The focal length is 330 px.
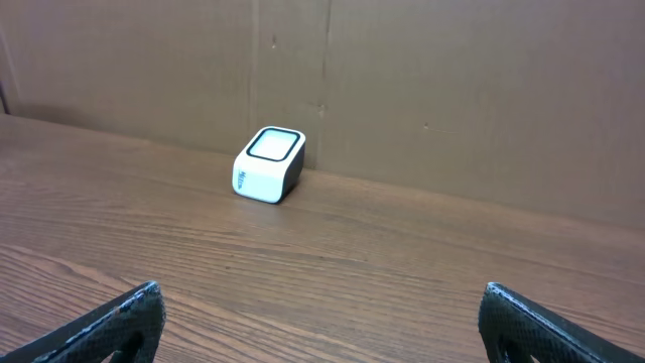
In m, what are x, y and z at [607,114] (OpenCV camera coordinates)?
(0.445, -0.101, 0.500)

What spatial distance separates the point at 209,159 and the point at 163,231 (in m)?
0.26

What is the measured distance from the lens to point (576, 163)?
536 millimetres

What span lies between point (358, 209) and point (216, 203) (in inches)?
8.87

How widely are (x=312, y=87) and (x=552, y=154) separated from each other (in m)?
0.43

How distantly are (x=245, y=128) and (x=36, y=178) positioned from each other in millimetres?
360

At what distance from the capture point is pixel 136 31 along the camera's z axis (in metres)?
0.67

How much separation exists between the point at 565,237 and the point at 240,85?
624mm

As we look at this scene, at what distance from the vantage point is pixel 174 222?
0.45 m

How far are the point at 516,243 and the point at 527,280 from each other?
0.09 metres

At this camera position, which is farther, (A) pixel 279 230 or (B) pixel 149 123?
(B) pixel 149 123

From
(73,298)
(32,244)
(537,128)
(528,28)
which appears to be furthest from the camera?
(537,128)

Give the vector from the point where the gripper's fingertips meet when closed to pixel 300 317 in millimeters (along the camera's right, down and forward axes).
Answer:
(-18, 101, 228)

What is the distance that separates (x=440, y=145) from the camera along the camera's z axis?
0.58m

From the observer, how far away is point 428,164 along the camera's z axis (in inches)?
23.75

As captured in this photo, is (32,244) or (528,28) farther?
(528,28)

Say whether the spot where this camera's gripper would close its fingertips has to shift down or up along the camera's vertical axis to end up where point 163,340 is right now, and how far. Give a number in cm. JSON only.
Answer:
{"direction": "down", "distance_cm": 10.7}

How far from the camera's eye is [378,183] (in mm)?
631

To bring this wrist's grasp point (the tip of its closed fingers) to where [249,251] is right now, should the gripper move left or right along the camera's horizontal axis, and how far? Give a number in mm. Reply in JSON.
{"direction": "left", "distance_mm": 87}

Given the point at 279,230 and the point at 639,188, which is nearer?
the point at 279,230

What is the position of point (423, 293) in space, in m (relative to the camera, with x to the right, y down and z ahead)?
(0.117, 0.128, 0.367)

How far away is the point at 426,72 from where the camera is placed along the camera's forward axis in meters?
0.55

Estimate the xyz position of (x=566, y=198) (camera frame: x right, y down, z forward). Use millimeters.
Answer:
(428, 32, 560)

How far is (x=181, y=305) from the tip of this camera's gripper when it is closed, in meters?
0.28

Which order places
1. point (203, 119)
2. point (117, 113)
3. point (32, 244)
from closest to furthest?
point (32, 244) → point (203, 119) → point (117, 113)

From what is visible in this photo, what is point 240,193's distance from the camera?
0.53 meters

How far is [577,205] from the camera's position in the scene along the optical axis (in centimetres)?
55.9
